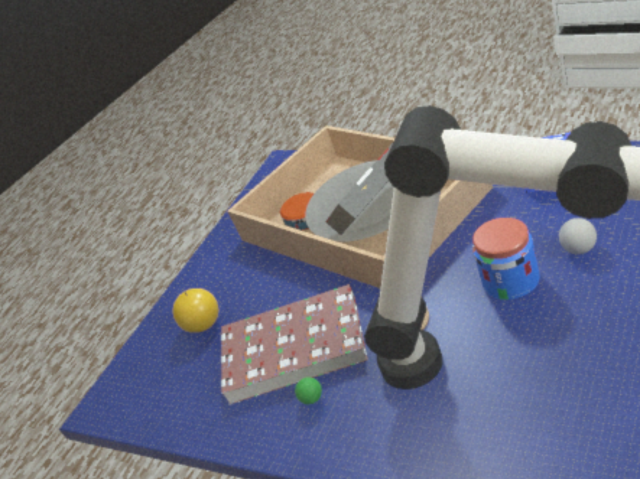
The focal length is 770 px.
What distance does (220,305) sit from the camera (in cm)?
140.8

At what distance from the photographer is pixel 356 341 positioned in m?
1.18

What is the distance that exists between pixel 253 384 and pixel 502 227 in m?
0.45

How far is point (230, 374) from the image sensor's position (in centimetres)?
121.6

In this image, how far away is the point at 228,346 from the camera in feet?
4.16

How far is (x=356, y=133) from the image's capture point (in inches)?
61.99

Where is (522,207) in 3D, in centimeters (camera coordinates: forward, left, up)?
(134.1, -35.3, 5.7)

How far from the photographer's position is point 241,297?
140.4 cm

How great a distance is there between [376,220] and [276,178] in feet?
0.86

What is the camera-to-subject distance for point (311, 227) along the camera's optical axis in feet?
4.71

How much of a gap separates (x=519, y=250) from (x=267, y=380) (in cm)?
42.6

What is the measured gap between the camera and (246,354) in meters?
1.24

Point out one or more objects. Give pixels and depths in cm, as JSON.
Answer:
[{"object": "ball", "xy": [308, 390], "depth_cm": 112.4}, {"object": "box", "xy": [359, 196], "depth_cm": 132.6}]

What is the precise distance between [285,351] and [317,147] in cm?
55.3

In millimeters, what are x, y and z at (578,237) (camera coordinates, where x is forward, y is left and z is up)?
(1168, -395, 3)
